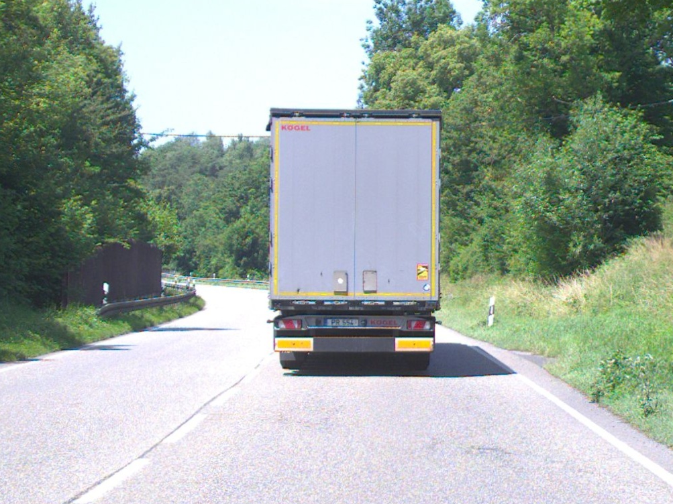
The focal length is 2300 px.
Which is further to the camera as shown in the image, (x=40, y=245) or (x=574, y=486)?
(x=40, y=245)

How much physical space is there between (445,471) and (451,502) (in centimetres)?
260

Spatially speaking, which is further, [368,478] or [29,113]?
[29,113]

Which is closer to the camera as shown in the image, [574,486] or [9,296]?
[574,486]

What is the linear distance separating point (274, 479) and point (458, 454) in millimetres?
2718

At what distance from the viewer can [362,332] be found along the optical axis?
34.7 meters

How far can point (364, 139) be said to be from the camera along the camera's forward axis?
110ft

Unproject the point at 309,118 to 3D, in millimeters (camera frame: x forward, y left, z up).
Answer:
(33447, 383, 1916)

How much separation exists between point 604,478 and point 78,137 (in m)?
58.4

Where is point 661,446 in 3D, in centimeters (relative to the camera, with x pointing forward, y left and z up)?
(2083, -296, -176)

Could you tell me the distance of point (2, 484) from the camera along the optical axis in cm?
1684

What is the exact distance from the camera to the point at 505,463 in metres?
18.9

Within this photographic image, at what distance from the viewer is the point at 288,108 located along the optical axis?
33354 millimetres

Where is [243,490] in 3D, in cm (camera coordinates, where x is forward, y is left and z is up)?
(1653, 67, -170)

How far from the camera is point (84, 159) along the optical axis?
79.7m

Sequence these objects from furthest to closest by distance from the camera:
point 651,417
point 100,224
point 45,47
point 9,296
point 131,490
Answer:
point 100,224
point 45,47
point 9,296
point 651,417
point 131,490

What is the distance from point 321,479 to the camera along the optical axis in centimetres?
1735

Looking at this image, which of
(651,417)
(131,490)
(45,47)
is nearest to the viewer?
(131,490)

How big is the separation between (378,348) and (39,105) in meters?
30.7

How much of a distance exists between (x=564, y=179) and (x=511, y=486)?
63.5 meters

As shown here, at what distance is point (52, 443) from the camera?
20894mm

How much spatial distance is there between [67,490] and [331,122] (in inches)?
685

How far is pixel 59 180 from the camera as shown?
6842 cm
